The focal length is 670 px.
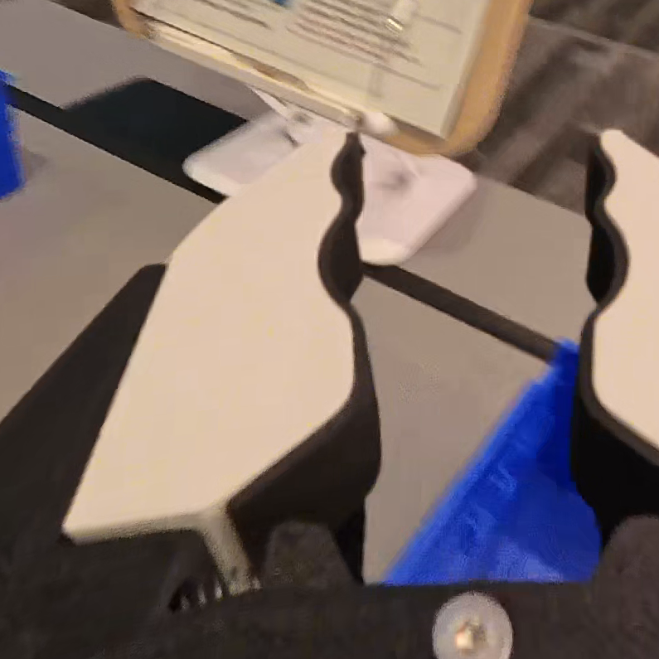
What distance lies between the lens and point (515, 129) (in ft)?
6.599

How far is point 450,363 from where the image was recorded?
1.559 feet

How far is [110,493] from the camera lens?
76mm

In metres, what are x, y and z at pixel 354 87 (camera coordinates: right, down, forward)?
(0.018, -0.166, 0.439)

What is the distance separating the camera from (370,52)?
425 mm

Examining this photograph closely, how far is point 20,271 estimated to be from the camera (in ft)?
1.797

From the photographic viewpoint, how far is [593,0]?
9.464ft

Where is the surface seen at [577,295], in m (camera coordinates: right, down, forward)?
(0.201, -0.027, 0.513)

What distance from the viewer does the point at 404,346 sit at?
0.487 metres

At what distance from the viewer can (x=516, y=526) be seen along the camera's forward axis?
396 millimetres

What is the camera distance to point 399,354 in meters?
0.482
